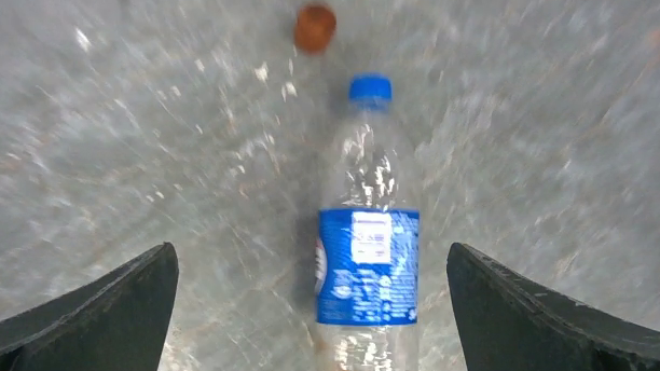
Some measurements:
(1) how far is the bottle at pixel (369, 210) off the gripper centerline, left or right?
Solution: 1.4 in to the right
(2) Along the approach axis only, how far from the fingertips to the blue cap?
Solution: approx. 7.5 in
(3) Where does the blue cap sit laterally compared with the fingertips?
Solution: 1.6 in to the right
